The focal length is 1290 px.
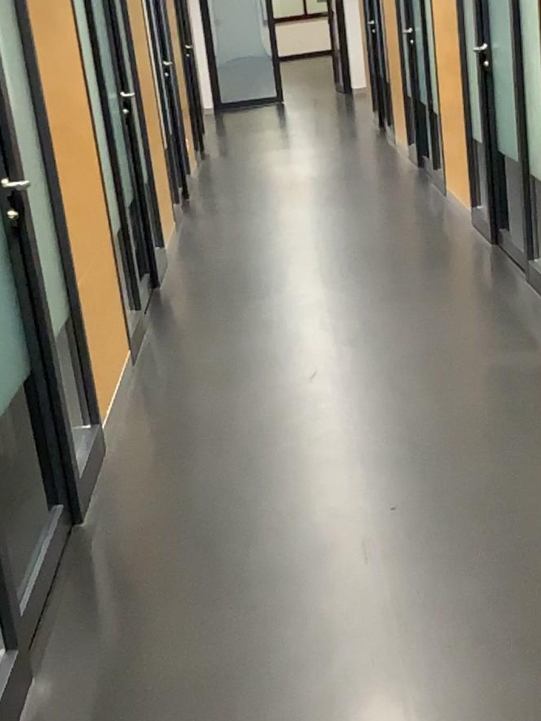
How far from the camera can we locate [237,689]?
276 centimetres

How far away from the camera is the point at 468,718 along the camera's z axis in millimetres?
2534

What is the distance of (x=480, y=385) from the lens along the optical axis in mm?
4526

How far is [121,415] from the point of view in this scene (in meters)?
4.73

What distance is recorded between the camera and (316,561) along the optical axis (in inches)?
131

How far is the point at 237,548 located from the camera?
3.47m

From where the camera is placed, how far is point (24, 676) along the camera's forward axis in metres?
2.90

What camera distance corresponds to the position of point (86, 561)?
11.5ft

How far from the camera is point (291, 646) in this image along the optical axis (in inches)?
115
